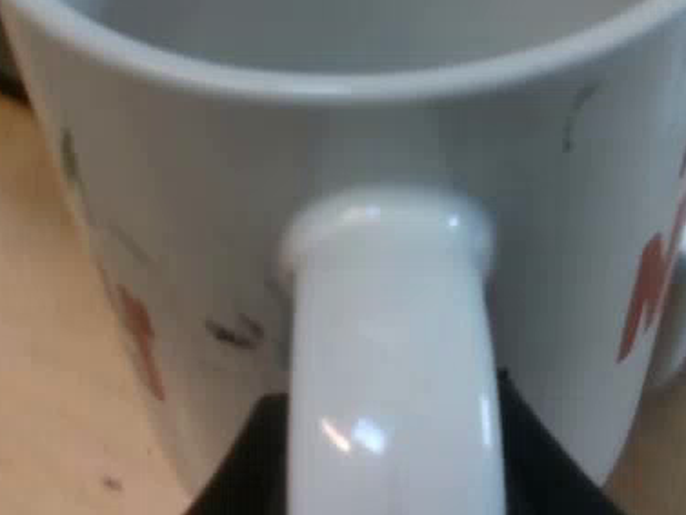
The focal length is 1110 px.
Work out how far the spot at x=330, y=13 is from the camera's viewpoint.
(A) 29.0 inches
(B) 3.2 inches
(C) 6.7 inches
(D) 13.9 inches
C
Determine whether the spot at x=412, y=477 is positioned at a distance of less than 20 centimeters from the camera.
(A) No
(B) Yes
B
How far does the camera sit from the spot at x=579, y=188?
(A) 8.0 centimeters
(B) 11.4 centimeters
B
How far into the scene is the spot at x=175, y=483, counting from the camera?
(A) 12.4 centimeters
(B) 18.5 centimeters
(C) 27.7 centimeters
C
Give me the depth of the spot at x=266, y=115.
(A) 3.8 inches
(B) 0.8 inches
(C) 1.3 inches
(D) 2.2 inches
A
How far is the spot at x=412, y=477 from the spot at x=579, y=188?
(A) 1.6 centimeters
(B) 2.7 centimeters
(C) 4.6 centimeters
C
